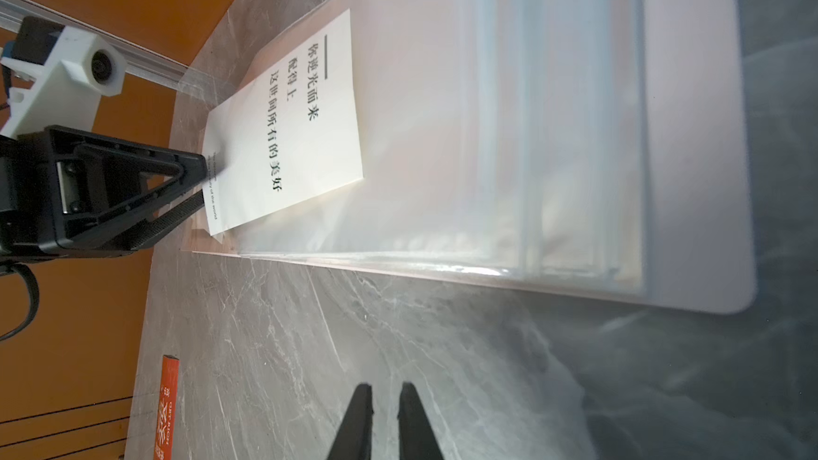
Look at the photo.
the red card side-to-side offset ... 28.4cm to the left
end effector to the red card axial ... 22.8cm
